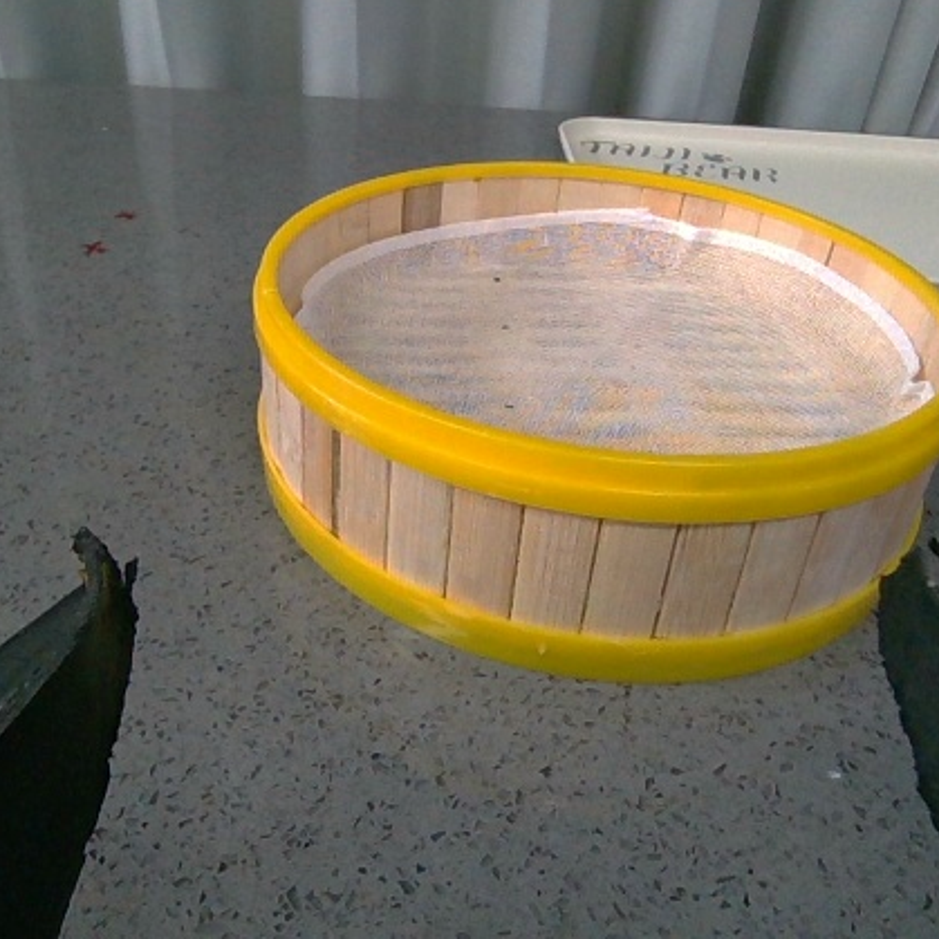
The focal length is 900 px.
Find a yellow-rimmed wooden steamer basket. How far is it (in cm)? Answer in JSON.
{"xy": [525, 547], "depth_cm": 21.1}
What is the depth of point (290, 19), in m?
0.719
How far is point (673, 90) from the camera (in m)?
0.723
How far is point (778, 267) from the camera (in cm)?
34.8
